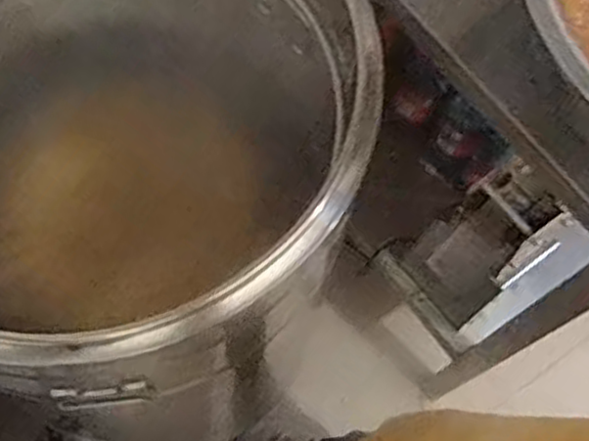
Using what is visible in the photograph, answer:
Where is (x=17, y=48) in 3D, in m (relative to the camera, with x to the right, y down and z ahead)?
(-0.329, -0.203, 0.856)

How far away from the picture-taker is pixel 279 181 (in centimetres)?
95.2

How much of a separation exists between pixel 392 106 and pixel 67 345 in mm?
786

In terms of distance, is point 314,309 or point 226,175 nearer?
point 226,175

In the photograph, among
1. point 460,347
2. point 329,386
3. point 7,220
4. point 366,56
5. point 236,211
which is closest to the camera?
point 366,56

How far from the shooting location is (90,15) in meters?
0.863

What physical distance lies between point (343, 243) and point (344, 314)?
12.8cm

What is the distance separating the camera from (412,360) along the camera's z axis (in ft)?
4.378

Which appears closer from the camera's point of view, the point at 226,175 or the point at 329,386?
the point at 226,175

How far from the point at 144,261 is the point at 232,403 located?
0.955ft

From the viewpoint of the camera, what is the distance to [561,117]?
0.623m

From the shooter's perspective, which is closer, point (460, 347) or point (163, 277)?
point (163, 277)

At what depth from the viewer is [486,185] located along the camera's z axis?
87.9cm

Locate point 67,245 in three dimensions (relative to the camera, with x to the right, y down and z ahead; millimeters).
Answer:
(-288, 33, 900)

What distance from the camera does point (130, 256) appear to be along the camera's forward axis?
3.039ft

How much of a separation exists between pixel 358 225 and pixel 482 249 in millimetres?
291

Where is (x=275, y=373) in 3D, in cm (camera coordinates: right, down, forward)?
(-3.5, 26.9, 127.0)

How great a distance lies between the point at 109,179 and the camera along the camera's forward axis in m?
0.920

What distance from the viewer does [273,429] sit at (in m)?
1.243

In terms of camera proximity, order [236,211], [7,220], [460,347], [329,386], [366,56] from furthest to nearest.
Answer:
[329,386] > [460,347] > [236,211] > [7,220] > [366,56]

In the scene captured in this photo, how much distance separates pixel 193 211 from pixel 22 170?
0.218 metres

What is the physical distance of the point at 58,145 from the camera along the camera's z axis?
2.942 feet

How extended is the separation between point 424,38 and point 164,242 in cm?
42.2
